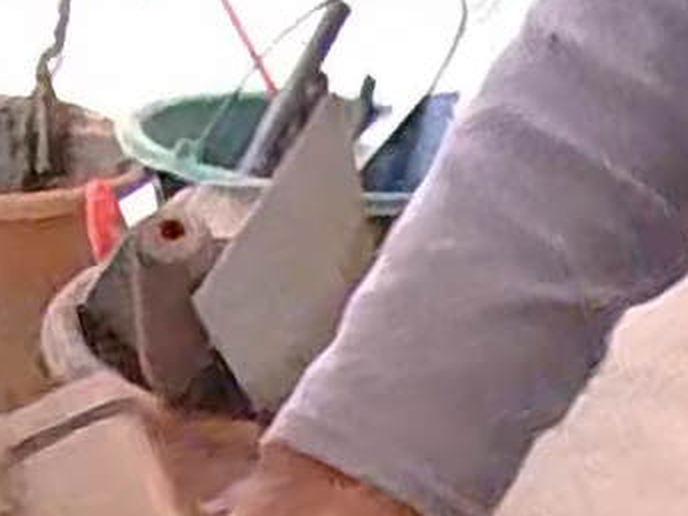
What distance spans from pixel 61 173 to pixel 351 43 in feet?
0.814

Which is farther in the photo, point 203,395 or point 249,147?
point 249,147

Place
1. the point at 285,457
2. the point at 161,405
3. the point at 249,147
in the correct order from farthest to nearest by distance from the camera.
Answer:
the point at 249,147 > the point at 161,405 > the point at 285,457

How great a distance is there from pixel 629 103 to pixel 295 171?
0.777m

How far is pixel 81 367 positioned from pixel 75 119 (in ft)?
1.214

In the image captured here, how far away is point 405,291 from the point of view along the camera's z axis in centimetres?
35.6

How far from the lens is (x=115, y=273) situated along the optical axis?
2.356 feet

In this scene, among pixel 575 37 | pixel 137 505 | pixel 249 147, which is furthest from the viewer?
pixel 249 147

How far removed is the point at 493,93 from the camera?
1.243 ft

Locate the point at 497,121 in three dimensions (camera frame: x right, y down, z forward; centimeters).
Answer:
(4.0, -3.6, 37.4)

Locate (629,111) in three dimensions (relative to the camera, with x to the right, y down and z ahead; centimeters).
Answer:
(7.4, -3.8, 37.0)

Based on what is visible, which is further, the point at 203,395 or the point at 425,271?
the point at 203,395

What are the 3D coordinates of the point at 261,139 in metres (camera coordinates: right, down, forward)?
(-0.065, -0.093, 1.127)

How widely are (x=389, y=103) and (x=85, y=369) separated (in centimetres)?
51.3

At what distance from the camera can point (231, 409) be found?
64.7cm

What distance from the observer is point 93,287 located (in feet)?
2.348

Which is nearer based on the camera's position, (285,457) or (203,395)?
(285,457)

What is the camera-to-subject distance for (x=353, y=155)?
110.8 cm

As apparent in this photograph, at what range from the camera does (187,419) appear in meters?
0.642

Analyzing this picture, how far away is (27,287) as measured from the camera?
90.8 centimetres

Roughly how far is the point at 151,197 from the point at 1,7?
1.641 meters

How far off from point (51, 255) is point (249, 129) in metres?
0.274

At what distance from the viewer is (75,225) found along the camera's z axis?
2.903ft
